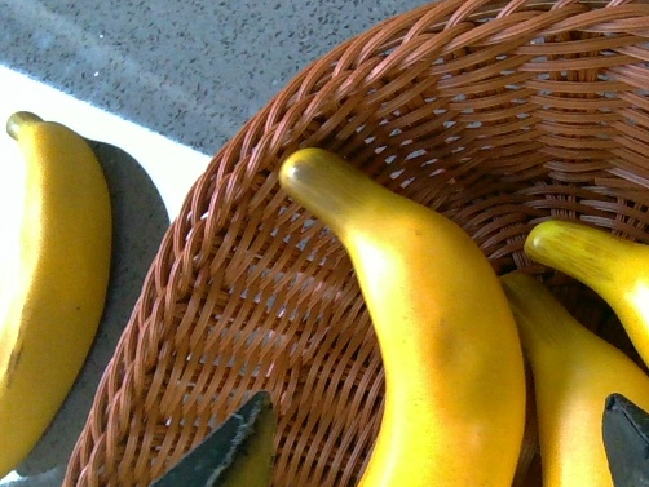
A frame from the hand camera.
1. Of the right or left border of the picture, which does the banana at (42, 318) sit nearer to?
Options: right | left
left
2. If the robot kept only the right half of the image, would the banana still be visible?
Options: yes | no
no
